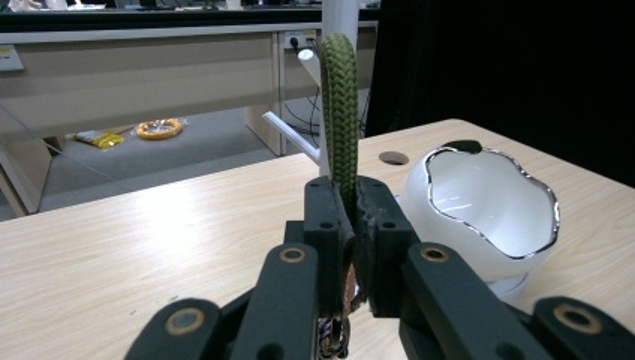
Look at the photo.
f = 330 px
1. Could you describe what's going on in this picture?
A dark gripper is holding a green braided loop upright above a light wood table. A white stand with slanted pegs and a glossy bowl with a dark wavy edge are nearby. Behind them are office desks, some cables and a few yellow and orange items on the floor.
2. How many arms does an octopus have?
Eight arms
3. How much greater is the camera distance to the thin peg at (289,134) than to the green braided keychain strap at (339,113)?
~13.3cm.
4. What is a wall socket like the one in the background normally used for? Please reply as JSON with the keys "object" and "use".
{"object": "wall socket", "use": "supplying electricity to plugged-in devices"}
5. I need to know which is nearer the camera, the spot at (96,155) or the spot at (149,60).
The spot at (149,60).
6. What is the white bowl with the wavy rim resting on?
The white bowl is on the light wooden table.
